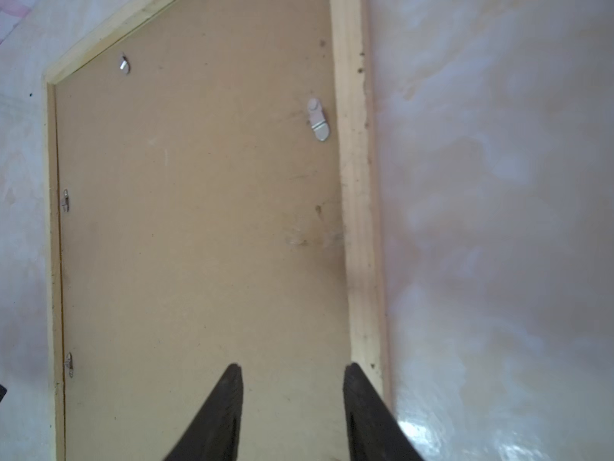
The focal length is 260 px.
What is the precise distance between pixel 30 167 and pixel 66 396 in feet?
0.882

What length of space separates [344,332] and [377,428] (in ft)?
0.242

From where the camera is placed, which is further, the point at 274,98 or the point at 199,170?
the point at 199,170

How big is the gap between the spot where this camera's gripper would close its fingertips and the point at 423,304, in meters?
0.074

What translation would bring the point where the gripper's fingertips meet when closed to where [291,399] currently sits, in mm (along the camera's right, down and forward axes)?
(-2, 43, 58)

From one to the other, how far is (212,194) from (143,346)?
13.7 cm

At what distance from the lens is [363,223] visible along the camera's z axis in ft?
0.449

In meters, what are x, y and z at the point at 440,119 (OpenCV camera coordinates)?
(0.062, -0.049, 0.126)

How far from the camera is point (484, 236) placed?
4.67 inches

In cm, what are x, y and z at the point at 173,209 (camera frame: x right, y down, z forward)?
(-10.4, -1.5, 19.3)

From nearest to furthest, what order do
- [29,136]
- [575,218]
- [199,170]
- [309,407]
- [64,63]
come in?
[575,218], [309,407], [199,170], [64,63], [29,136]

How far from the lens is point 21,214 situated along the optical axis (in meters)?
0.320

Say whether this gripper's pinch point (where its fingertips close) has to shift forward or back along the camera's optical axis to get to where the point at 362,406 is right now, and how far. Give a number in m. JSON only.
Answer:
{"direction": "back", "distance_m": 0.021}

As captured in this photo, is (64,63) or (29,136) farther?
(29,136)

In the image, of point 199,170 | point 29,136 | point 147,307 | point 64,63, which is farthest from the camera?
point 29,136

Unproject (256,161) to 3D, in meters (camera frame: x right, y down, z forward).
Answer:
(-0.033, -0.041, 0.162)

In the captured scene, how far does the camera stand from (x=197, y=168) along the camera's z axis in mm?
183

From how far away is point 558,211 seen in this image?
0.358 ft

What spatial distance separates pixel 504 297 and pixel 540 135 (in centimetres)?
6.4

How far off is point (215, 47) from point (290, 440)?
0.799ft

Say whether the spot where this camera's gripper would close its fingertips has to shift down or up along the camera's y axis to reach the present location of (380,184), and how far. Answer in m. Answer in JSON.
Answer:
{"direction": "up", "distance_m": 0.073}

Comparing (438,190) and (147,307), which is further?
(147,307)

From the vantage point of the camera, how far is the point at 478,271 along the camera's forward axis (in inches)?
4.70

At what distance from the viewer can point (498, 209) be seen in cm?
11.7

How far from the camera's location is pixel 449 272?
0.124 m

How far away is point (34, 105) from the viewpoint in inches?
12.04

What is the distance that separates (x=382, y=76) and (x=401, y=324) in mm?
118
